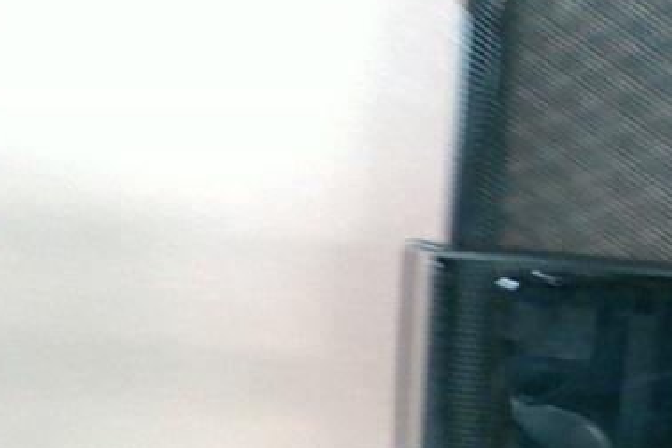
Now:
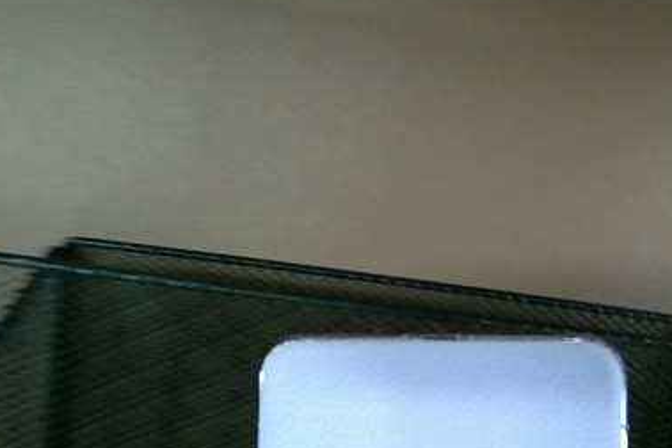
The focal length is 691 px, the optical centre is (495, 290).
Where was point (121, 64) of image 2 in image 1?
out of view
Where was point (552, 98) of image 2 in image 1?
out of view
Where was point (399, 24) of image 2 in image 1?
out of view
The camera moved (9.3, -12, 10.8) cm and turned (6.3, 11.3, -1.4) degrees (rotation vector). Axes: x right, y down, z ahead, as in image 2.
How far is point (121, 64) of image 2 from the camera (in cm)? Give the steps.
Match in image 1: out of view, so can't triangulate
Depth by eye ≈ 24.6 cm
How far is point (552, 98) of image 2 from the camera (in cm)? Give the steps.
Match in image 1: out of view, so can't triangulate
Depth by eye ≈ 26.2 cm
